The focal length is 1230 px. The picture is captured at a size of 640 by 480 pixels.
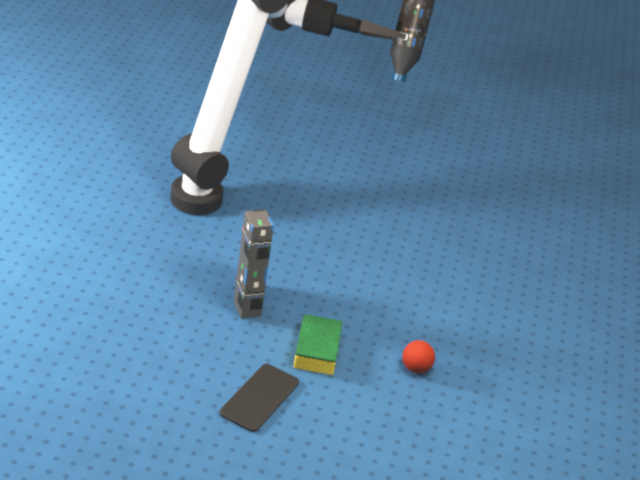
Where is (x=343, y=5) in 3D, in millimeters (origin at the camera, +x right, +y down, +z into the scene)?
(62, -621, 3255)

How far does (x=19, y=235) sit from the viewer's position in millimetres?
2298

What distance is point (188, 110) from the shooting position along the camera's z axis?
273.1 centimetres

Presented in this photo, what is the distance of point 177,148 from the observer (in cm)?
239.1

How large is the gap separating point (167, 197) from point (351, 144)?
1.536 ft

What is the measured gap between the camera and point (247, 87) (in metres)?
2.846

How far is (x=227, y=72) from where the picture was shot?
2295mm

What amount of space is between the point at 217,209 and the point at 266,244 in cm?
35.9

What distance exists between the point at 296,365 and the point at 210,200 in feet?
1.506

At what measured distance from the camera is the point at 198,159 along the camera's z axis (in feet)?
7.729

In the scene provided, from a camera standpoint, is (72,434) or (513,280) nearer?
(72,434)

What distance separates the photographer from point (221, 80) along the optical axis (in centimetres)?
230.4

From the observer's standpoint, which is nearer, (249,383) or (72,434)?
(72,434)

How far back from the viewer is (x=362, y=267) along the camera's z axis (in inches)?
92.95

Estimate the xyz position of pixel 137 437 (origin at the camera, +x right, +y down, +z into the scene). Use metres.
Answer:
(-0.287, 0.311, 1.934)

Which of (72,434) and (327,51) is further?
(327,51)

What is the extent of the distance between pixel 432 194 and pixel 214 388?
76.9 cm
